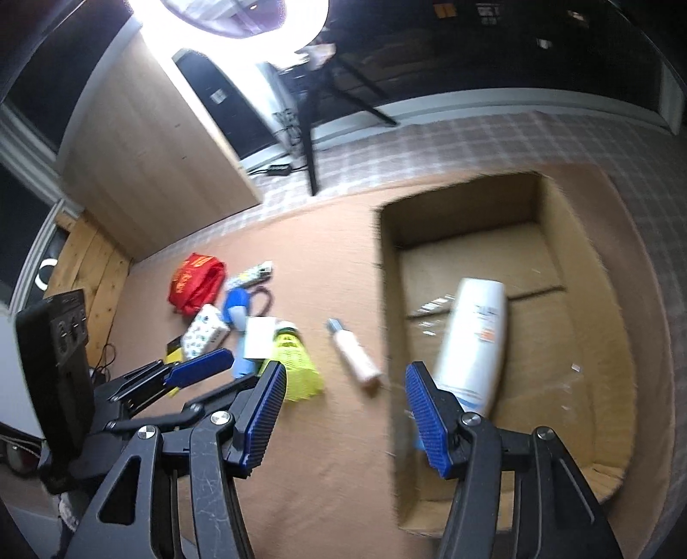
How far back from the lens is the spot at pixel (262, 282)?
315 millimeters

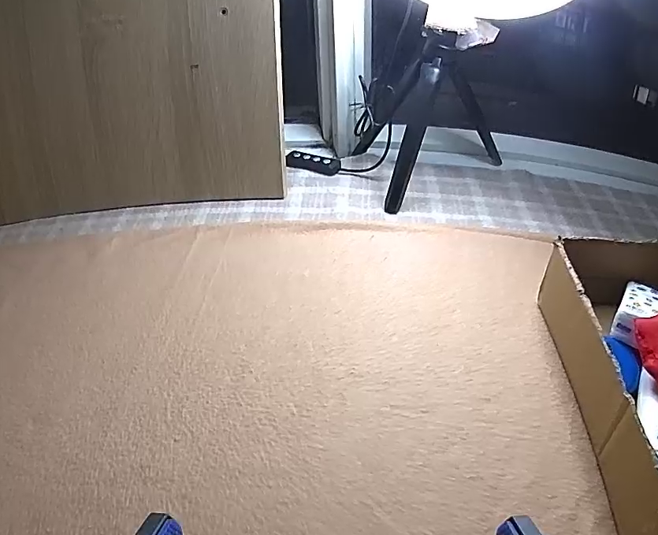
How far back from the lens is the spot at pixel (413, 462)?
257 millimeters

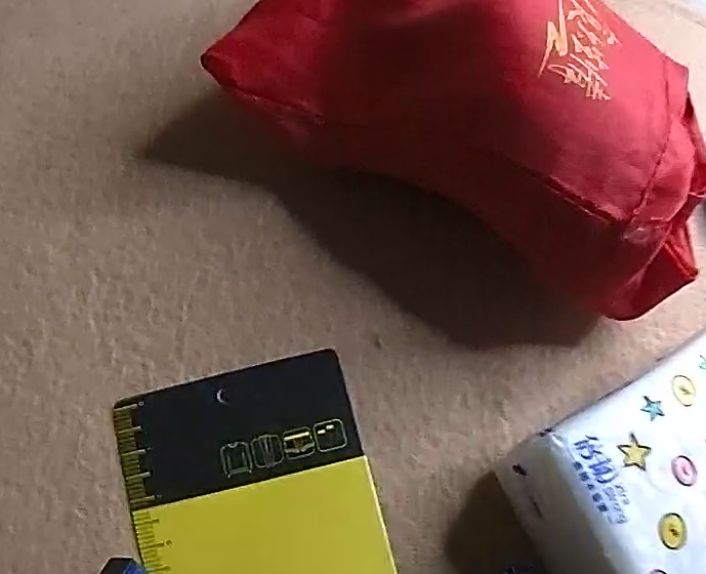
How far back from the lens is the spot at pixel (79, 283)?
133 millimeters

